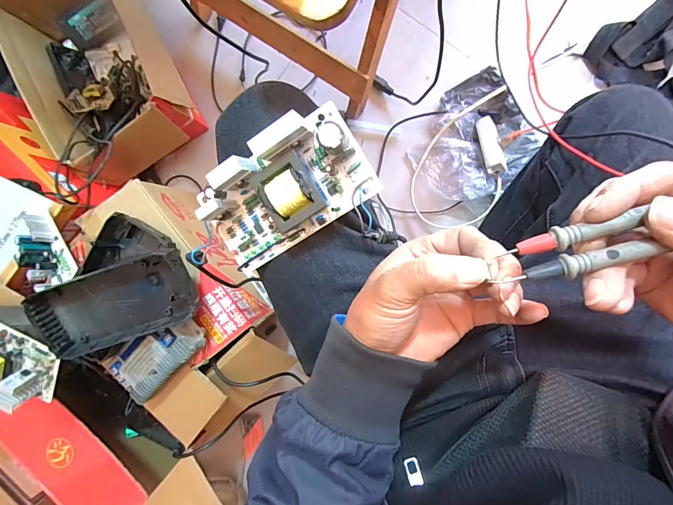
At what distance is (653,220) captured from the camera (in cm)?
17.3

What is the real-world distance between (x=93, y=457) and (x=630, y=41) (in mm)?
1294

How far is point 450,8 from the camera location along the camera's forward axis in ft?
2.512

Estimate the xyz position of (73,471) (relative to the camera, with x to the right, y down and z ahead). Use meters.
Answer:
(-0.499, 0.416, 0.662)

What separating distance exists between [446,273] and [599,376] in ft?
0.771

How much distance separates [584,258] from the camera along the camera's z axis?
189mm

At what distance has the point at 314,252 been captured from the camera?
33.4 cm

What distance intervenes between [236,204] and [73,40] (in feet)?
2.753

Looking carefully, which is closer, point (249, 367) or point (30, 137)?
point (249, 367)

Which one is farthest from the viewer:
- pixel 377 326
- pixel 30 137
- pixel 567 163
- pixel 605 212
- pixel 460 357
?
pixel 30 137

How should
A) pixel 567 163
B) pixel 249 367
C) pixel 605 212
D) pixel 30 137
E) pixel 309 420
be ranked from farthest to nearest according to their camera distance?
pixel 30 137 > pixel 249 367 > pixel 567 163 > pixel 309 420 > pixel 605 212

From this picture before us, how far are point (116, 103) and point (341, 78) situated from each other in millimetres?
516

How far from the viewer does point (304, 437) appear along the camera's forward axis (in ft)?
0.824

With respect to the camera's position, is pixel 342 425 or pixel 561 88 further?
pixel 561 88

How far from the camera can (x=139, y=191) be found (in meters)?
0.564

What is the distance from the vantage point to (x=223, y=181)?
0.294 meters

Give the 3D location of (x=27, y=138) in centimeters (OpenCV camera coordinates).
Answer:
(-60.9, -22.5, 68.8)

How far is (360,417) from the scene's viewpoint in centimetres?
25.8

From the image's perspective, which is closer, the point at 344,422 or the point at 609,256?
the point at 609,256

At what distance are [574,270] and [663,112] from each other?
0.332m

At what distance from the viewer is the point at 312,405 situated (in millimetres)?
265

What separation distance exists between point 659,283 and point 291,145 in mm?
276

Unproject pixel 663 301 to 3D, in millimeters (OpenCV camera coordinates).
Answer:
(207, 31, 222)
